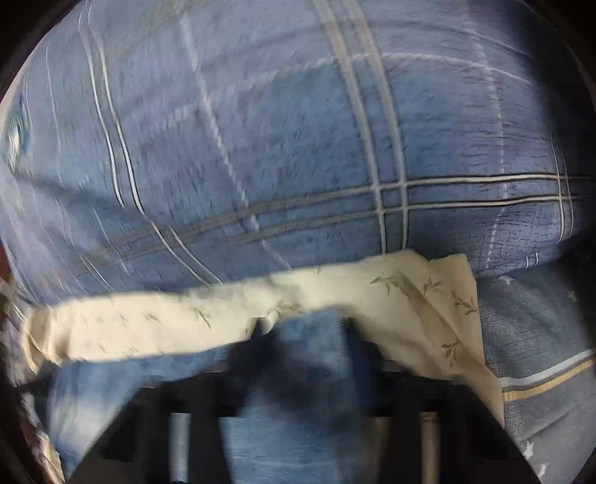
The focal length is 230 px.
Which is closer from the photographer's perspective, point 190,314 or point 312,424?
point 312,424

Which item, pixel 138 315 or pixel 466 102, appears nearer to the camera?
pixel 466 102

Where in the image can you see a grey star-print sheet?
(540,372)

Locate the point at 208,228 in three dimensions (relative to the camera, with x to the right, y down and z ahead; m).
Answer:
(-0.059, -0.021, 0.136)

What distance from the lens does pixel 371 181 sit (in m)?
0.10

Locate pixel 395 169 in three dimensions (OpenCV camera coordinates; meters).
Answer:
(0.046, -0.045, 0.099)

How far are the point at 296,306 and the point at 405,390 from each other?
96 millimetres

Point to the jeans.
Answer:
(308, 372)

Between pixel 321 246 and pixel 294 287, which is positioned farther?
pixel 294 287

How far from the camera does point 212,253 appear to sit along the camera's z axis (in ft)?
0.49

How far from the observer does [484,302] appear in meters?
0.12

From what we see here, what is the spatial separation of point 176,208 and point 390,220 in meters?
0.13

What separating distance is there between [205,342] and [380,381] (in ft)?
0.44

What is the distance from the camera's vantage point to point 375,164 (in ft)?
0.33

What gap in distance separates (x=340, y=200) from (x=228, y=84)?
8.3cm

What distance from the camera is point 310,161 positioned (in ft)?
0.34

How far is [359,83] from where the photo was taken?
7.7 cm

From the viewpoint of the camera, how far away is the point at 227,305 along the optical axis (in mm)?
167

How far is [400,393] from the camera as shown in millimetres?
62
